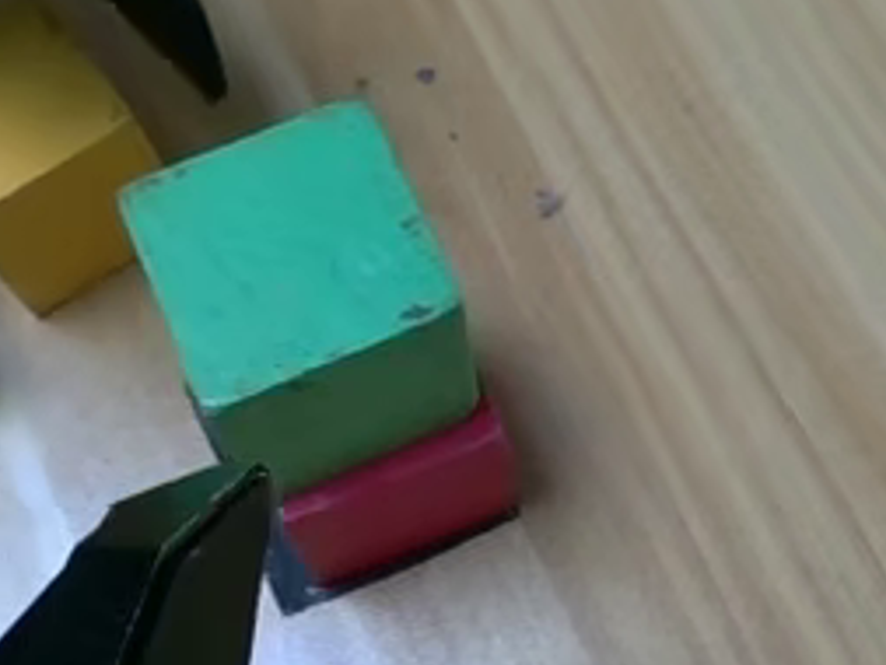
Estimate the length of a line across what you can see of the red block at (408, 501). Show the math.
Physical size ≈ 4.2 cm
Edge pixels: (297, 559), (511, 448)
Size in the image = √((511 - 297)² + (559 - 448)²) = 241 px
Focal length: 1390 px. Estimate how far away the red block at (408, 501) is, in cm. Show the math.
Depth = focal length · physical size / size in the image = 1390 · 4.2 / 241 = 24.2 cm
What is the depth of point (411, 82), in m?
0.304
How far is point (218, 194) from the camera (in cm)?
20.5
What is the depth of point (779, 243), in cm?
28.7
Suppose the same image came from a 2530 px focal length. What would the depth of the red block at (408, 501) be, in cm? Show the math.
Depth = focal length · physical size / size in the image = 2530 · 4.2 / 241 = 44.1 cm
